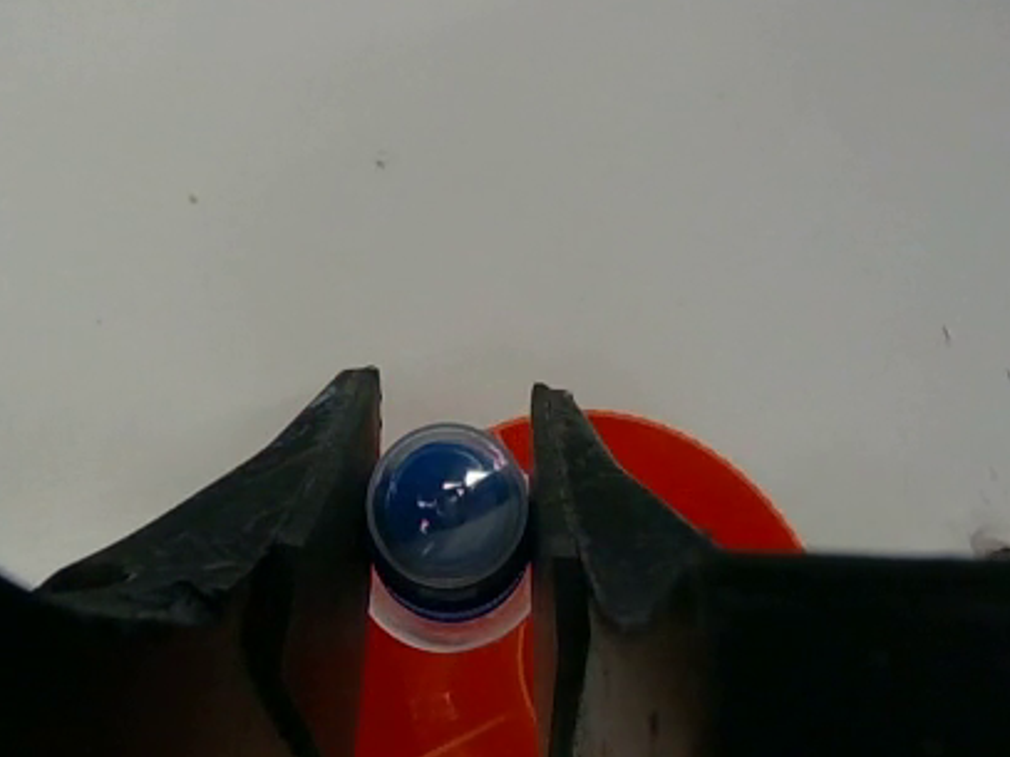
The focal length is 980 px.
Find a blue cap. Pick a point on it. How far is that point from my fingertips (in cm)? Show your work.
Where the fingertips would meet: pixel (454, 408), depth ≈ 14.9 cm
Blue cap: pixel (447, 495), depth ≈ 12.3 cm
Forward = object depth − fingertip depth = 12.3 − 14.9 = -2.6 cm
Right of the fingertips ≈ 0.0 cm
Down from the fingertips ≈ 0.8 cm
Total distance = √(forward² + right² + down²) = √((-2.6)² + 0.0² + 0.8²) = 2.7 cm
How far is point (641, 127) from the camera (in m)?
0.474
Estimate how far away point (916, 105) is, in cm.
52.3
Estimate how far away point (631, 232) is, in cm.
44.7
